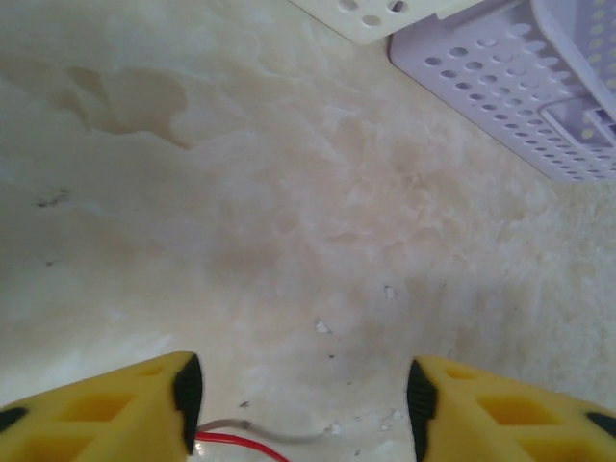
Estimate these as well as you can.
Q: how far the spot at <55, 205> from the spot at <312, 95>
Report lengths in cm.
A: Just about 12.1cm.
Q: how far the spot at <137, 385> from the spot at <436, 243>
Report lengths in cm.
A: Just about 20.8cm.
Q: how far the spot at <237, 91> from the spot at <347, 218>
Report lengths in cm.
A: Just about 8.2cm.
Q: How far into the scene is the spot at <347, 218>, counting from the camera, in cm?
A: Roughly 19.8cm.
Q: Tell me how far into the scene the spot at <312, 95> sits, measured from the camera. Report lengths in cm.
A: Roughly 18.4cm.
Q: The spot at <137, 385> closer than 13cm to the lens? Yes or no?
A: yes
